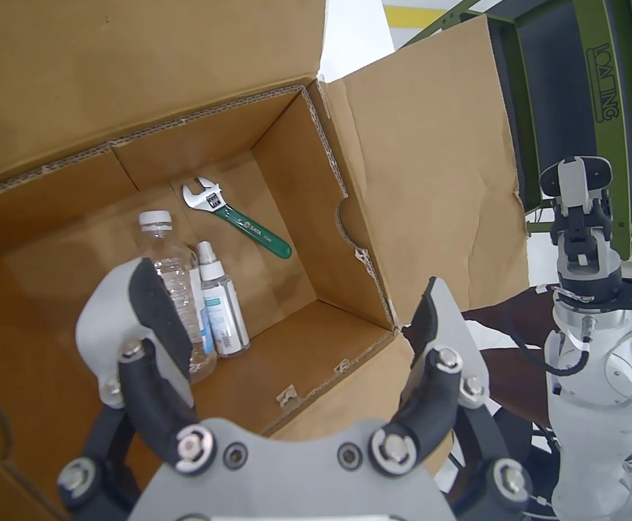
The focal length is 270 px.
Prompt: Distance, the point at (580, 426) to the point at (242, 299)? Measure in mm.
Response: 482 mm

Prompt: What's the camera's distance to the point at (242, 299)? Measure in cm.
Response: 32.7 cm

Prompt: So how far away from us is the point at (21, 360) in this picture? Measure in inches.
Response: 7.4 in

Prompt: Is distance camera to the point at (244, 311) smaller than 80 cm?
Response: yes

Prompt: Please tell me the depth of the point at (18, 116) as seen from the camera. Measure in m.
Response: 0.116 m

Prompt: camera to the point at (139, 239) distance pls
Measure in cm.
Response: 27.2 cm

